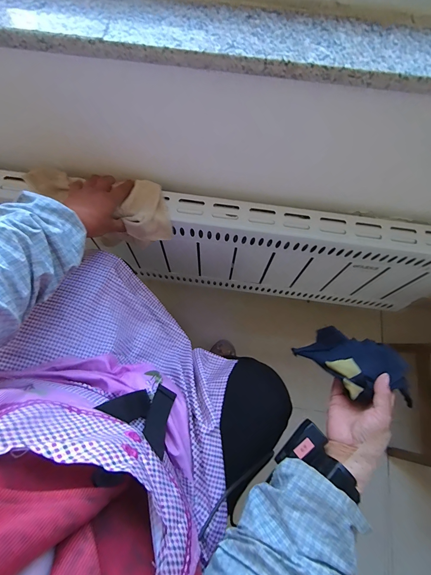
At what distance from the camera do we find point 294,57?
0.35m

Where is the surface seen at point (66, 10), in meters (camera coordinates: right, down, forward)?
(-0.186, -0.345, 0.369)

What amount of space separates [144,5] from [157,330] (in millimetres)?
473

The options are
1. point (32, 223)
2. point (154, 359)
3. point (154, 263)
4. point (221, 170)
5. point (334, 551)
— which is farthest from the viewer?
point (221, 170)

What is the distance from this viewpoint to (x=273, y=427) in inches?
20.22

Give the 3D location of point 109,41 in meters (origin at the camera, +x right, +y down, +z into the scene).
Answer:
(-0.127, -0.295, 0.354)

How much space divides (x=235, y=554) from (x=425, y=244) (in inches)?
21.97

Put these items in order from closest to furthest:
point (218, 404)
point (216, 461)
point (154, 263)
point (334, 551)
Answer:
1. point (334, 551)
2. point (216, 461)
3. point (218, 404)
4. point (154, 263)

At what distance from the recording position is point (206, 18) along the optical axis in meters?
0.37

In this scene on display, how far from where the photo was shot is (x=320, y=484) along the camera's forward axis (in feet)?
1.04

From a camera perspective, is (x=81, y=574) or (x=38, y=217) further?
(x=38, y=217)

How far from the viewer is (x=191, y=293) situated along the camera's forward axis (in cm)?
126.6

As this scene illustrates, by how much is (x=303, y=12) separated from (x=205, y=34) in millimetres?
132

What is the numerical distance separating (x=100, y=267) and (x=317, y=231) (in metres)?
0.40

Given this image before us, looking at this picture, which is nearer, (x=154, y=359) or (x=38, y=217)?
(x=38, y=217)

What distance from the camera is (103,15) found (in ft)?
1.20

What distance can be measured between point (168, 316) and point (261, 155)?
1.903 feet

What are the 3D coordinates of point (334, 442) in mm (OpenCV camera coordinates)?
(159, 208, 389)

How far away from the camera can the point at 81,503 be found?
0.20m

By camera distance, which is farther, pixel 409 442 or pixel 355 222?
pixel 409 442

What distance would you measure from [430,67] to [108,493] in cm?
54.7

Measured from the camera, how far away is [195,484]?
0.39 meters

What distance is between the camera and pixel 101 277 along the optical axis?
1.683 ft
